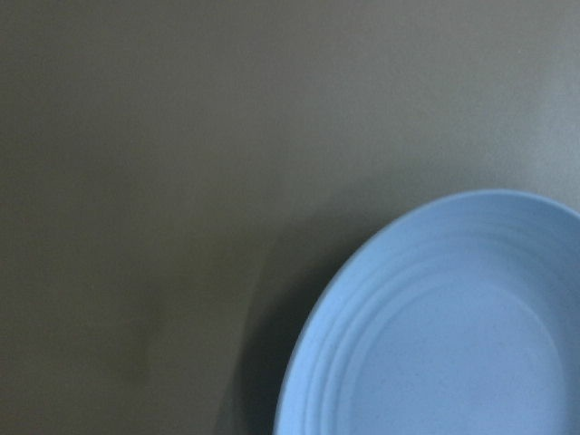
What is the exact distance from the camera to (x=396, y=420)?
214 millimetres

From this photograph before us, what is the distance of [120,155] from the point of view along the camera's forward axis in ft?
0.616

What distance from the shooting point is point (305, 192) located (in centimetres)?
21.2

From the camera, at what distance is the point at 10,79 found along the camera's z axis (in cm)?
17.7

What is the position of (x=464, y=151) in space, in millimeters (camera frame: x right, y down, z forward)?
(100, -39, 242)

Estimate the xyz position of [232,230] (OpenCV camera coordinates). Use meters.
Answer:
(-0.028, 0.005, 0.200)

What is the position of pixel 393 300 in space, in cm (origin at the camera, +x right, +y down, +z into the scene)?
(5.2, 4.1, 21.4)

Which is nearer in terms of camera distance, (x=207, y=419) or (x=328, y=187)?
(x=207, y=419)

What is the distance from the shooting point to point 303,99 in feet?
0.705

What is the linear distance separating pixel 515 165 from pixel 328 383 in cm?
16.9

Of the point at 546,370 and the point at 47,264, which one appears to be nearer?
the point at 47,264

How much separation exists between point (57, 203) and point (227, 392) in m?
0.113

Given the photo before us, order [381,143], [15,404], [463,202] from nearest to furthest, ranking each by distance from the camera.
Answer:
[15,404], [463,202], [381,143]

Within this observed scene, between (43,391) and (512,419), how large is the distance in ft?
0.778

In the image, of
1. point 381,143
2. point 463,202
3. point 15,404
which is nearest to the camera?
point 15,404

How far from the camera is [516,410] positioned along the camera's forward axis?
0.235 meters

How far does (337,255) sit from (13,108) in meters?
0.160

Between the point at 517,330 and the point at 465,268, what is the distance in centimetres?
5.2

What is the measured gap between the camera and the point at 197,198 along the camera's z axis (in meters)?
0.196

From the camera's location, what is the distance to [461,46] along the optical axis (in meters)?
0.246

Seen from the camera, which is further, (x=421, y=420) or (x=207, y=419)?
(x=421, y=420)

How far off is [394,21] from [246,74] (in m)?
0.093

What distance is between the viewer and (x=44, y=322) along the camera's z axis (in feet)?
0.575
